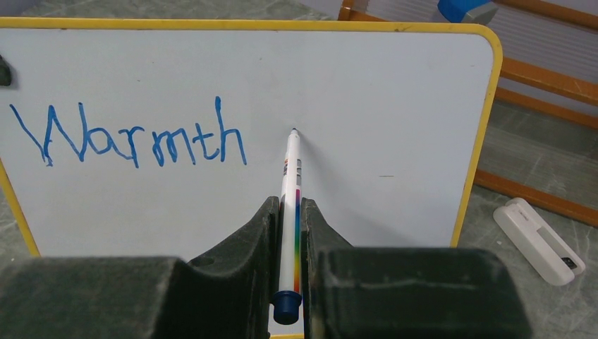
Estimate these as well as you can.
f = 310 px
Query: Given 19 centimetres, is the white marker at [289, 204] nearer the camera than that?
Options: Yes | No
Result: Yes
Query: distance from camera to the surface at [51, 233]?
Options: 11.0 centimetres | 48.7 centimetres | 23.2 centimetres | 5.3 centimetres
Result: 23.2 centimetres
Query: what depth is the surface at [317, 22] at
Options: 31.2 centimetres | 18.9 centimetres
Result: 18.9 centimetres
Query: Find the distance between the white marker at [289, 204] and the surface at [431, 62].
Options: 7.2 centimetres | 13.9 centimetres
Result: 13.9 centimetres
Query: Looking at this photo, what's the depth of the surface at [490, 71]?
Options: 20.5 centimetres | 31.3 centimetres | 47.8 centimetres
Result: 20.5 centimetres
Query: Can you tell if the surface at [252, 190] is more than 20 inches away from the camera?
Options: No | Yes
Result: No
